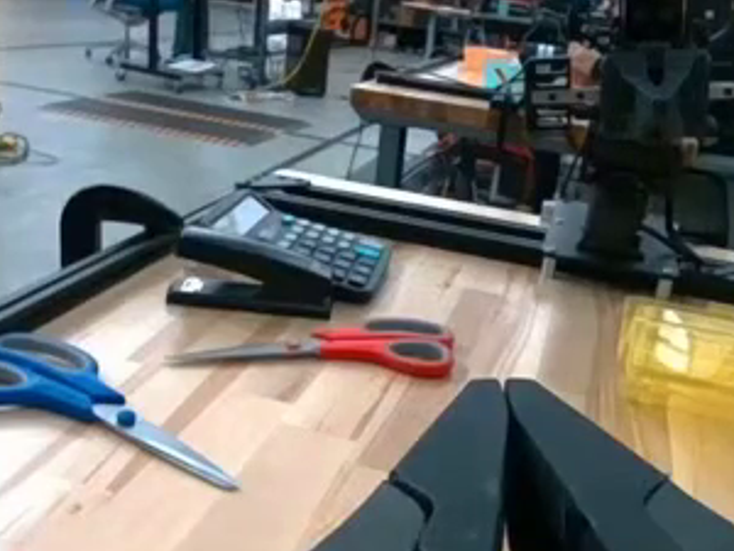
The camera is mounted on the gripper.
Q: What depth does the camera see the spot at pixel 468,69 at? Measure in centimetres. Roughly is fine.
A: The camera is 211 cm from the spot at pixel 468,69.
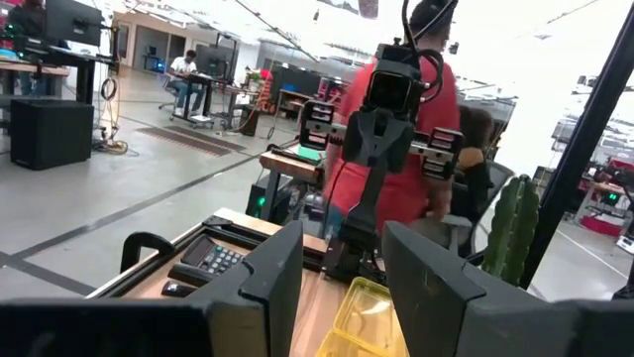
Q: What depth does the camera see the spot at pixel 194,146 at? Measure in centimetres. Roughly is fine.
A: The camera is 488 cm from the spot at pixel 194,146.
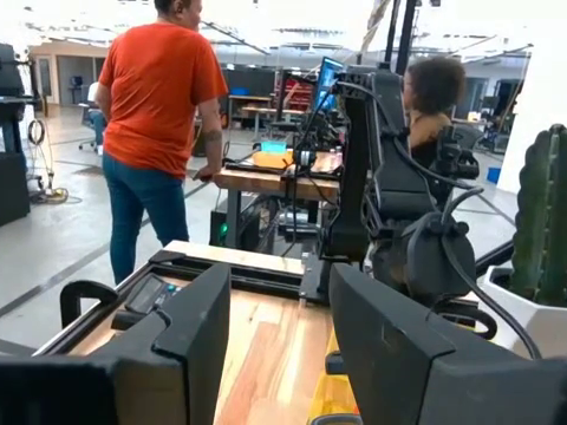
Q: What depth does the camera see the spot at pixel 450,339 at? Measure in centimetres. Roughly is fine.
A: The camera is 7 cm from the spot at pixel 450,339.
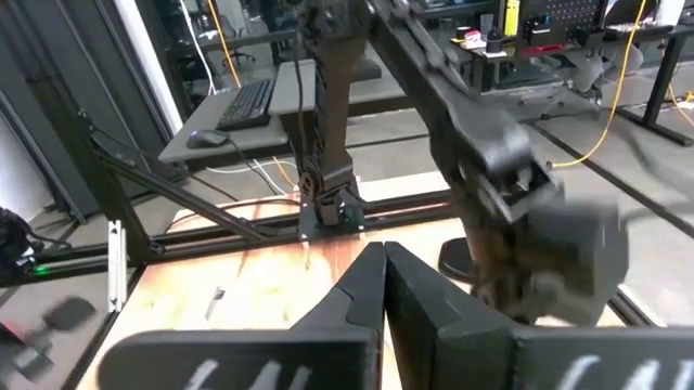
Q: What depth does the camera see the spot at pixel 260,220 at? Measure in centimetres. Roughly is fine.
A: The camera is 70 cm from the spot at pixel 260,220.
